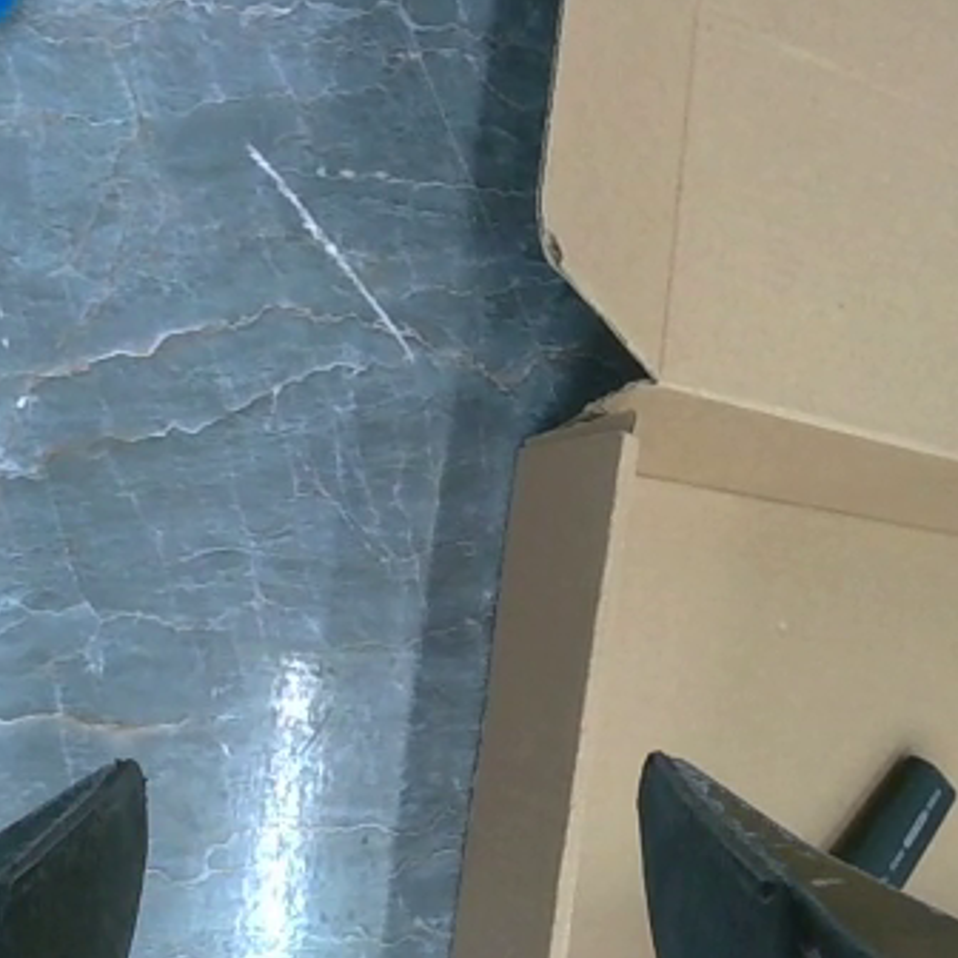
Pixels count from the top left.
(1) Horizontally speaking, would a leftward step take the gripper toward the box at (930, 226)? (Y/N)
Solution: N
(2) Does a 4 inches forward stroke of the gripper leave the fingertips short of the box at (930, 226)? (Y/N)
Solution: Y
